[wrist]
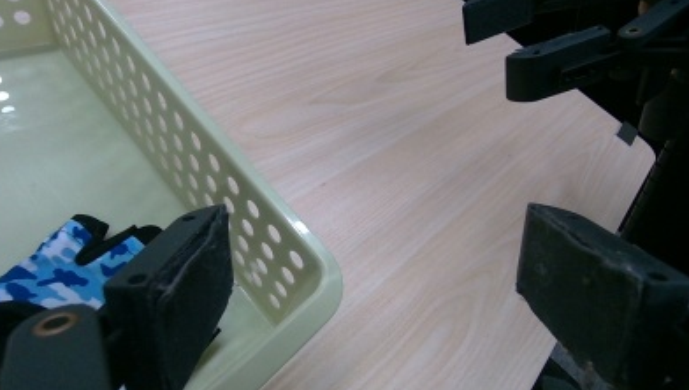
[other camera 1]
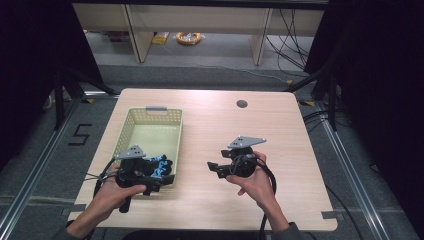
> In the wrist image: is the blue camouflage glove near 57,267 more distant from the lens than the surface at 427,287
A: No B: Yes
A
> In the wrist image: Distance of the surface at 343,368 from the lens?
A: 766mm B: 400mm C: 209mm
C
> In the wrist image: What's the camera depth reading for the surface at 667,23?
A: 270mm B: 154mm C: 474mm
B
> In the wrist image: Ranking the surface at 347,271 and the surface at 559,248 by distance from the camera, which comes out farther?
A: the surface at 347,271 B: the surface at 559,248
A
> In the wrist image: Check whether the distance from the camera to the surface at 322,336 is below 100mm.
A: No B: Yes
A
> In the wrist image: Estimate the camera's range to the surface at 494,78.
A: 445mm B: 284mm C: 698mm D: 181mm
A
